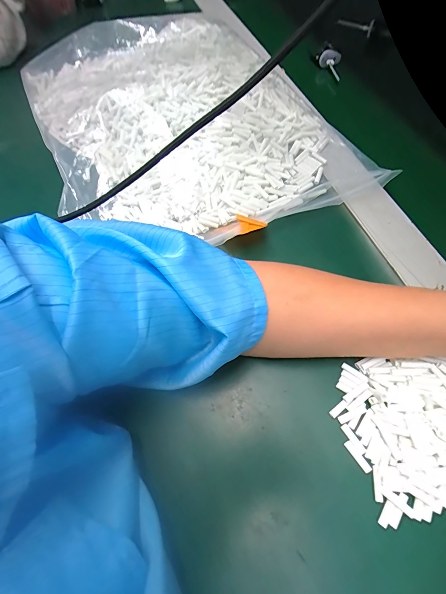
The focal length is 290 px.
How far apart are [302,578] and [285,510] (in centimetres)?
3.7

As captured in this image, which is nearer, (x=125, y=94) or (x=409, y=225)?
(x=409, y=225)

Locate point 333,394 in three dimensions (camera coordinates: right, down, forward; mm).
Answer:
(91, 80, 239)

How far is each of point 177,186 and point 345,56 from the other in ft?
1.244

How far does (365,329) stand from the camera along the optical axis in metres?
0.207

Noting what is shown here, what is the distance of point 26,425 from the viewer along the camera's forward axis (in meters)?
0.111

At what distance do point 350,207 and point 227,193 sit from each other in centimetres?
13.3

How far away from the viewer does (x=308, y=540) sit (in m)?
0.202

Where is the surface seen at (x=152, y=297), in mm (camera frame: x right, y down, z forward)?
(-43, 0, 178)

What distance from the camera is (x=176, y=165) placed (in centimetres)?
33.7

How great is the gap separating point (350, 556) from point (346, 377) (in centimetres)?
11.8

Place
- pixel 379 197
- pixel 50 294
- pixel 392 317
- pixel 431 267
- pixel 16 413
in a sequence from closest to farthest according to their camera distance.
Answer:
pixel 16 413, pixel 50 294, pixel 392 317, pixel 431 267, pixel 379 197

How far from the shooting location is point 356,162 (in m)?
0.346

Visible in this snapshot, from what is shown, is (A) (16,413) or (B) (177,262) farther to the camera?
(B) (177,262)

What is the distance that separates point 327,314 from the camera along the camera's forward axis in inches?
8.19

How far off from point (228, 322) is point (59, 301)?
9.6 cm

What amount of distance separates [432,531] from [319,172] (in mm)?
340

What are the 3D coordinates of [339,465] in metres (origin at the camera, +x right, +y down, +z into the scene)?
(0.087, 0.126, 0.218)

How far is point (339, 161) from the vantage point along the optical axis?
0.350 meters

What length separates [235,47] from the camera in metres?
0.431

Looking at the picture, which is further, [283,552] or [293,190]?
[293,190]

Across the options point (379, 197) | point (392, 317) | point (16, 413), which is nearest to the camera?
point (16, 413)

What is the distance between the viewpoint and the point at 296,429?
0.765 feet
